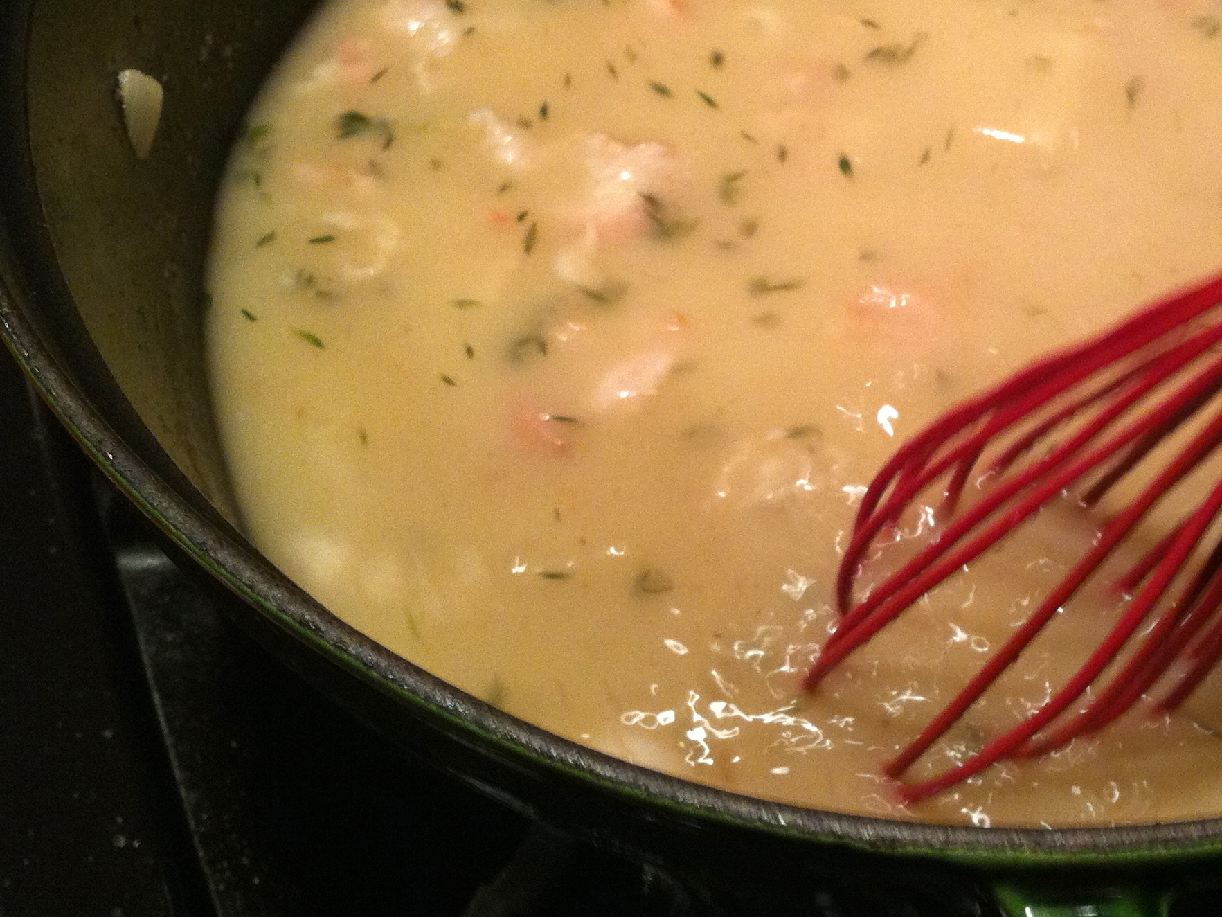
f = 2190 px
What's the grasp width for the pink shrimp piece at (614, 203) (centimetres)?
1.8 cm
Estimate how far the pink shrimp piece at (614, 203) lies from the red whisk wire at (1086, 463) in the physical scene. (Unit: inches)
4.9 in
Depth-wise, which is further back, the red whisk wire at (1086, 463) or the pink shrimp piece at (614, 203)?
the pink shrimp piece
